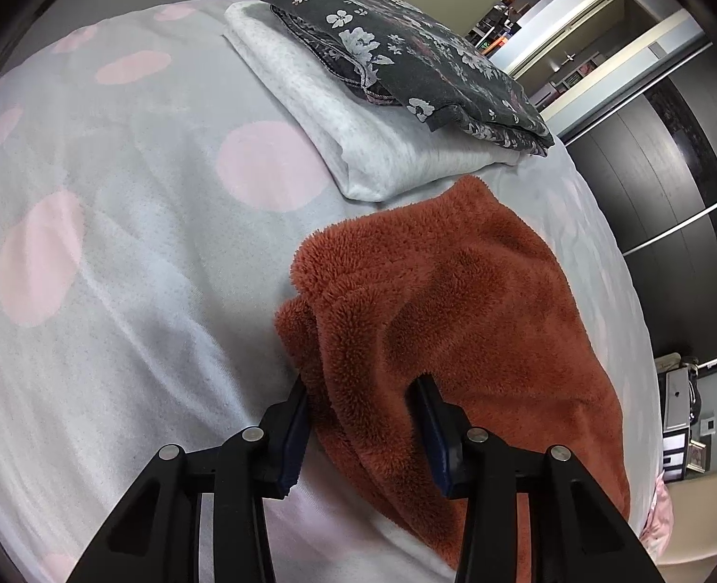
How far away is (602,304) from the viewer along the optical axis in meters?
0.34

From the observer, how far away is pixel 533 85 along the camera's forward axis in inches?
85.24

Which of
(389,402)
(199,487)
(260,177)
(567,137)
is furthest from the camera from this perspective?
(567,137)

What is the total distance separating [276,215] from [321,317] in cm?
8.5

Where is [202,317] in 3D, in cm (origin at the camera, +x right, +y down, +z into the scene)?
(-7.2, 1.1, 12.0)

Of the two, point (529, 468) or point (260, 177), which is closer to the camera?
point (529, 468)

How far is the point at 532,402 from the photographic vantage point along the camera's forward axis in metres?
0.13

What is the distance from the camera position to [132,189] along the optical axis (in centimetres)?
12.0

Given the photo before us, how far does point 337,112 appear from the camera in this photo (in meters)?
0.16

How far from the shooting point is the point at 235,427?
0.359 ft

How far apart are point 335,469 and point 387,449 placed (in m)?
0.04

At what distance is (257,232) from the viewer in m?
0.15

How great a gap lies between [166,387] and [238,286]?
0.06 meters

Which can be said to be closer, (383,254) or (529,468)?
(529,468)

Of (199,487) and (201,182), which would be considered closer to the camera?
(199,487)

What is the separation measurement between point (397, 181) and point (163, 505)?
193 millimetres

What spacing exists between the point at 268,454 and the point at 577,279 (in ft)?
1.30

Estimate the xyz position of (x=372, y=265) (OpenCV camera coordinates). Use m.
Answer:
(0.005, -0.009, 0.104)

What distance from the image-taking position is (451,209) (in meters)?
0.12

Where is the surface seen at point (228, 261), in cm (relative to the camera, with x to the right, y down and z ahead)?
(-6.5, -1.6, 13.4)

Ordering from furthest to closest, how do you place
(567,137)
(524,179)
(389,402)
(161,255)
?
(567,137)
(524,179)
(161,255)
(389,402)

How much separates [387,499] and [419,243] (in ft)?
0.35

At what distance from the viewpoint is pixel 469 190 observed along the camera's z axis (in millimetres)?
129
